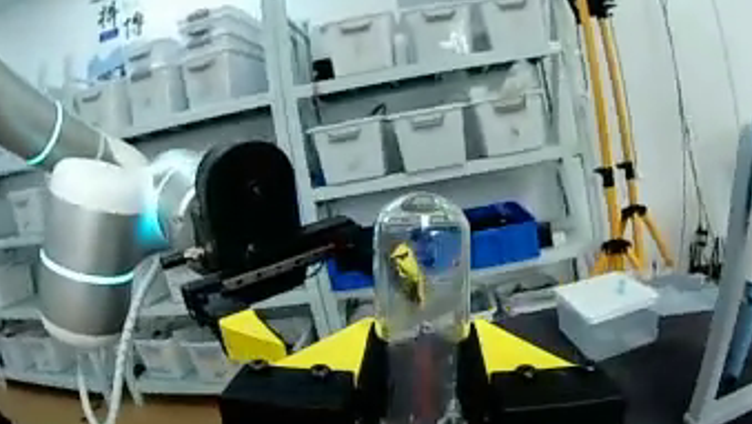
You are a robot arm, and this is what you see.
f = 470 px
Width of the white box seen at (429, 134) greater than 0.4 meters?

No.

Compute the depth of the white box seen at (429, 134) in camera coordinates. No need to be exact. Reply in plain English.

From where the picture was taken, the white box seen at (429, 134) is about 1.8 meters away.

